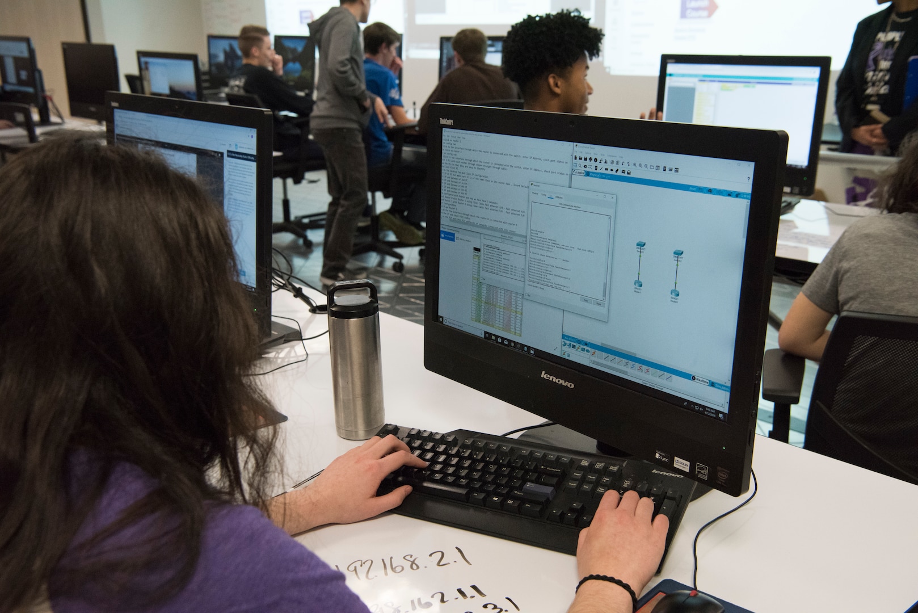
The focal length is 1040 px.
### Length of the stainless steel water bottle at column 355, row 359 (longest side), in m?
0.22 metres

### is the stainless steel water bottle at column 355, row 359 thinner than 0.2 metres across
yes

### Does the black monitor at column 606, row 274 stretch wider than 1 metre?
no

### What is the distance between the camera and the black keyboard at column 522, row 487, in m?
1.29 metres

